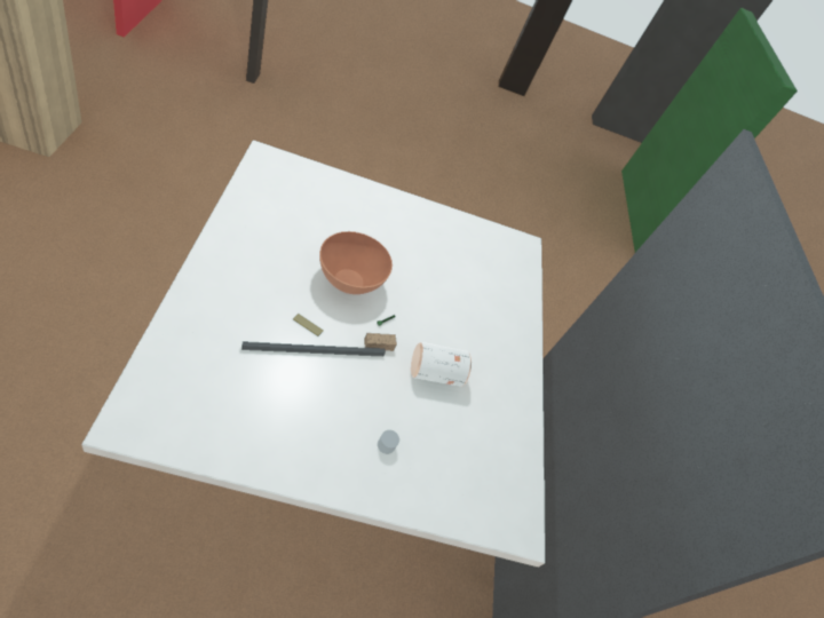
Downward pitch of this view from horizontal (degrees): 48
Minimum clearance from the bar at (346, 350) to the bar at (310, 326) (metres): 0.030
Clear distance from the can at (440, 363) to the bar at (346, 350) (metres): 0.058
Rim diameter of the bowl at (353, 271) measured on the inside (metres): 0.154
